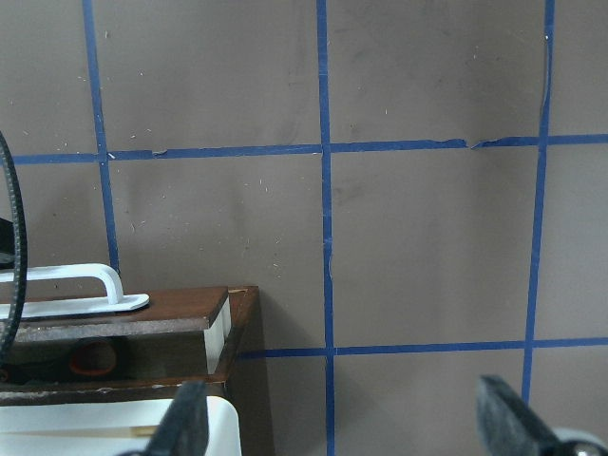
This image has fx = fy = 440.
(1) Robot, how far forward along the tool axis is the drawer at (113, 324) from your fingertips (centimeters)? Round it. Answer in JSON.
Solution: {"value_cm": 19}
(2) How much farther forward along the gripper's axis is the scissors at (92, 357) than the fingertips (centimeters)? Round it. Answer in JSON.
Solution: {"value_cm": 20}
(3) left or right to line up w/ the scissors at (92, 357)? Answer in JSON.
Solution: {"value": "left"}
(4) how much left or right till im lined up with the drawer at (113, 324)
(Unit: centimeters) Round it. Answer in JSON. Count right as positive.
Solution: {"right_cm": -17}
